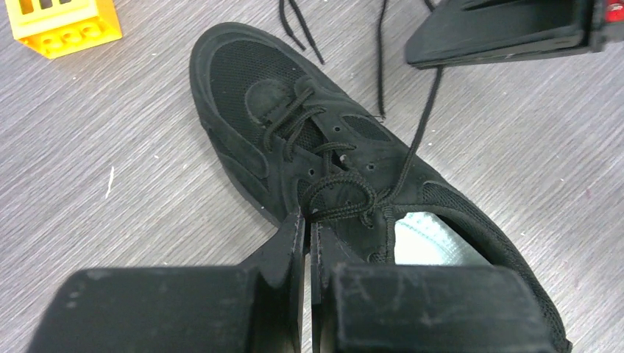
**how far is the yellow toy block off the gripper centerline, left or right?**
Left by 18.8 centimeters.

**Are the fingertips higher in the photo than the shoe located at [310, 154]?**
No.

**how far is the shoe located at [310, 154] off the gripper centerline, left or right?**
Right by 0.3 centimeters.

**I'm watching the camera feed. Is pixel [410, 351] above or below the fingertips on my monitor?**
Below.

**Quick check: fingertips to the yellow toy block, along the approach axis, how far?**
~15.9 centimeters.

